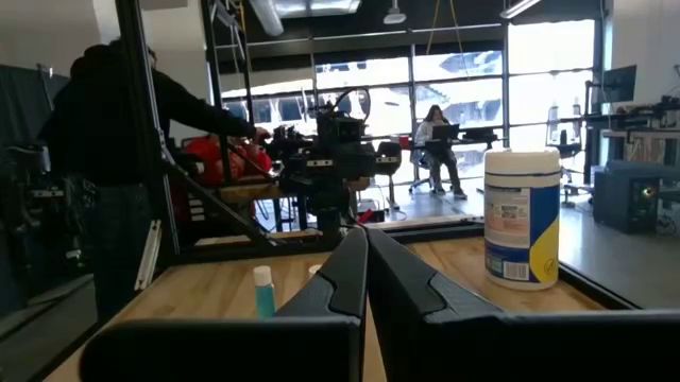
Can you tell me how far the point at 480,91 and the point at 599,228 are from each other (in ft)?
7.551

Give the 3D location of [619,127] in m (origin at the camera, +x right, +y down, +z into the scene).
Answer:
(2.787, -0.598, 3.389)

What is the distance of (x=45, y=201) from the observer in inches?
28.14

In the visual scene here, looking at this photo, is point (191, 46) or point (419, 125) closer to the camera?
point (191, 46)

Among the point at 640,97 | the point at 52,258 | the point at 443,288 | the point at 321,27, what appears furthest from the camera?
the point at 321,27

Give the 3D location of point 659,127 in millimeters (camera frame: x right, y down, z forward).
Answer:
(2825, -531, 3017)

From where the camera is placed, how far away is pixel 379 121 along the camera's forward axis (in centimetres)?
466.8

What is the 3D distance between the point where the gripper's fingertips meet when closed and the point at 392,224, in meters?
0.755

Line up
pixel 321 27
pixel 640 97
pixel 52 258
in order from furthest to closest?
pixel 321 27
pixel 640 97
pixel 52 258

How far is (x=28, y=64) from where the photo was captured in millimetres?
3001

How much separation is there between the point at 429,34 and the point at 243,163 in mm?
3564

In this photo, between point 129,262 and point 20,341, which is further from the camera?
point 20,341

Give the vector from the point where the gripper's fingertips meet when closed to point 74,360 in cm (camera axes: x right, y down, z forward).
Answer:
(-35.5, 20.7, 34.1)

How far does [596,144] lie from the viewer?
146.06 inches

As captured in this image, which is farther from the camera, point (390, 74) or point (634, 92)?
point (390, 74)

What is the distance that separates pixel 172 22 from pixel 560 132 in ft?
15.194

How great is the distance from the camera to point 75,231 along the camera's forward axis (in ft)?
2.498

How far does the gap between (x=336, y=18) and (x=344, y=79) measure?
2.493ft

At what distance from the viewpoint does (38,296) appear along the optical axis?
2.603 metres

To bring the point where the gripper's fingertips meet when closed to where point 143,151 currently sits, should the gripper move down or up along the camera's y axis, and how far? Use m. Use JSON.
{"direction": "up", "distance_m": 0.095}

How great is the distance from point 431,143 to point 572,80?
6.380 ft

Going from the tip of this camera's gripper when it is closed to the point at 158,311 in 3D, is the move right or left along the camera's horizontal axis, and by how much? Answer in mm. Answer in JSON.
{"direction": "left", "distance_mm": 302}

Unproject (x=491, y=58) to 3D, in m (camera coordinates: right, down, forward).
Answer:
(1.993, -1.682, 4.473)

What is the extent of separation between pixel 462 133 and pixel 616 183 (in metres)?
1.743

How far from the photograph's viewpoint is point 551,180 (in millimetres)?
492

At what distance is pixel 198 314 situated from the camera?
542 millimetres

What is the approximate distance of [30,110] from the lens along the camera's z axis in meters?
2.696
